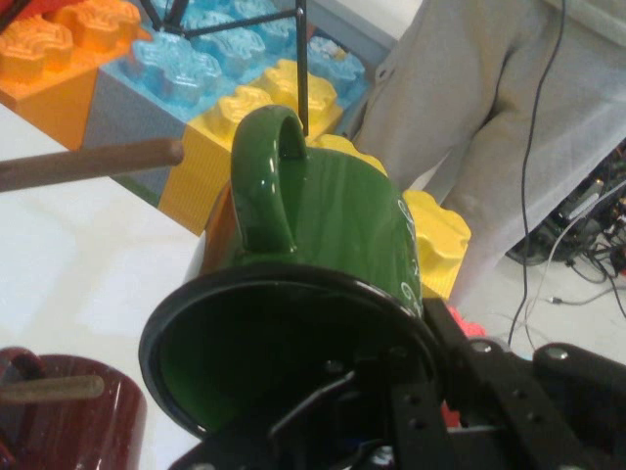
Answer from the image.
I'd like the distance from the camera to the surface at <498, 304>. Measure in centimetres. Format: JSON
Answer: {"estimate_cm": 176.1}
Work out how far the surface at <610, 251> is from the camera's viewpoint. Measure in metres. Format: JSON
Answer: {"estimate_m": 2.130}
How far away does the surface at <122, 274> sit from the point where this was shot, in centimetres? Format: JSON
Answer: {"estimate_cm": 49.1}
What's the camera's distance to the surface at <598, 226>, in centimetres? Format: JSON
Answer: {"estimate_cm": 199.6}
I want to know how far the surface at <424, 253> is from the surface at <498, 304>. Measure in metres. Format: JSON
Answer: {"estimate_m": 1.011}
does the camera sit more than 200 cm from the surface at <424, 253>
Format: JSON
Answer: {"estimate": false}
